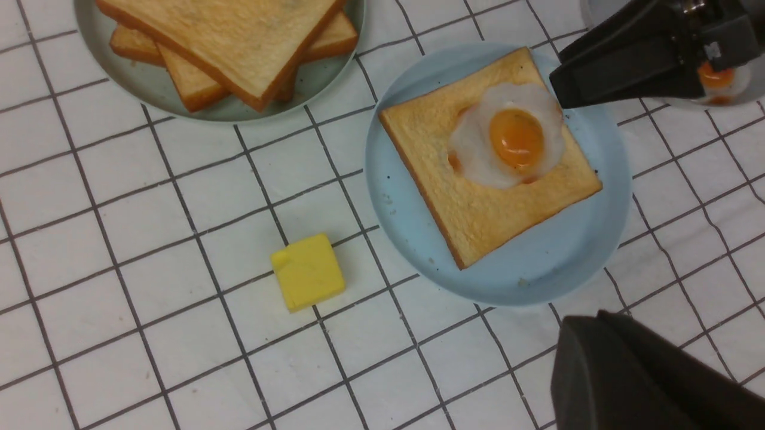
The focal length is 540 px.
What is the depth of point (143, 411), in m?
0.307
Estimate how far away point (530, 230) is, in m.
0.374
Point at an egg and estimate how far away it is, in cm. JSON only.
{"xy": [508, 140], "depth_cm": 35.5}
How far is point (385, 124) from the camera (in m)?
0.353
